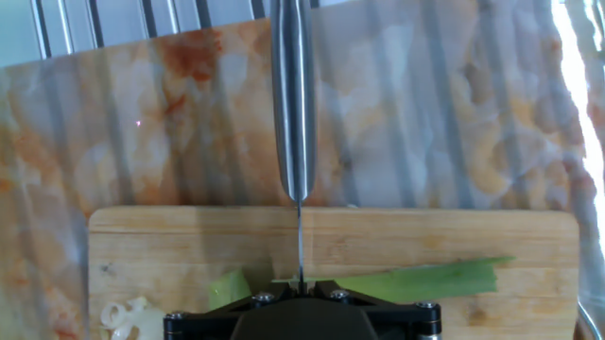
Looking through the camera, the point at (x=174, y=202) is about 0.311 m away.
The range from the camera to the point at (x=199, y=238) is 0.294 m.
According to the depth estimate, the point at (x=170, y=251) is 0.294 m from the camera.
